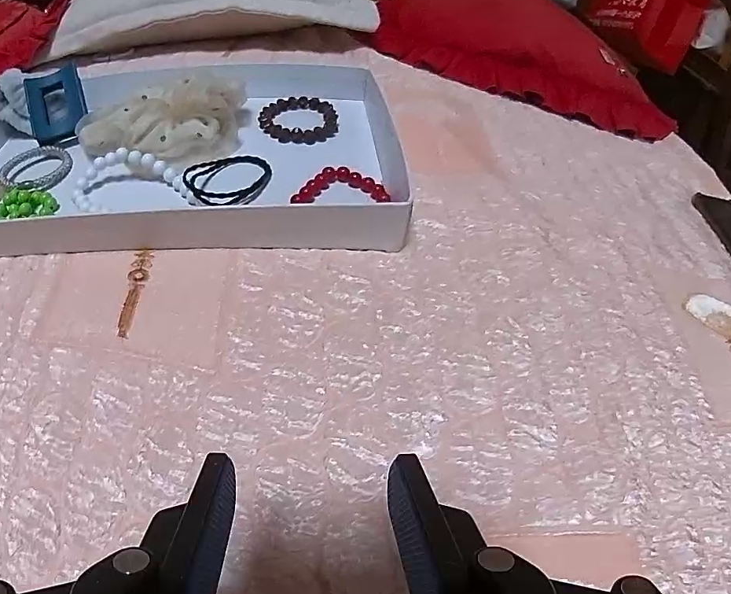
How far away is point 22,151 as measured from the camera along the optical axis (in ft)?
1.06

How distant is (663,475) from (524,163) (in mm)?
262

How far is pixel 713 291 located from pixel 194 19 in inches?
21.66

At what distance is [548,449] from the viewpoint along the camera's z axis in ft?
0.67

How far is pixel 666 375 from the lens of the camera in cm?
24.3

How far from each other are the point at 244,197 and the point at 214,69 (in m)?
0.17

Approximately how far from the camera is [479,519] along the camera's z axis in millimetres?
178

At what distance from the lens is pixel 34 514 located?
0.15 metres

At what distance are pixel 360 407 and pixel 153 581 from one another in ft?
0.49

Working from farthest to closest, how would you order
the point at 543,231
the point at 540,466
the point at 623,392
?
the point at 543,231, the point at 623,392, the point at 540,466

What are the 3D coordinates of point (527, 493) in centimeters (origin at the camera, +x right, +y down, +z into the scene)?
(7.1, 8.2, 18.7)

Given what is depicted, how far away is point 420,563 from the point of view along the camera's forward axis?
8.2 cm

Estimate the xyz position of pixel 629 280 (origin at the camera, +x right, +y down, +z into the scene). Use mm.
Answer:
(180, -15, 294)

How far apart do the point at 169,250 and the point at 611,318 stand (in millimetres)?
263

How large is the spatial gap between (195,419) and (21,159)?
0.898 ft

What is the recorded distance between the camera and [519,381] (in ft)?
0.74

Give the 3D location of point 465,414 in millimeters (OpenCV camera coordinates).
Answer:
(46, 52, 211)

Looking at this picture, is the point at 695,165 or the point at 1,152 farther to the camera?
the point at 695,165

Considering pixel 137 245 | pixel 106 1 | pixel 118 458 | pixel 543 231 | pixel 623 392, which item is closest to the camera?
pixel 118 458

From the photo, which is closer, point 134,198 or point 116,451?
point 116,451

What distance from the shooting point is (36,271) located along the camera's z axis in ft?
0.77

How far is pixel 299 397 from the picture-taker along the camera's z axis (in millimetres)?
207

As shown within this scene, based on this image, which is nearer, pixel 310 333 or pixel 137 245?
pixel 310 333
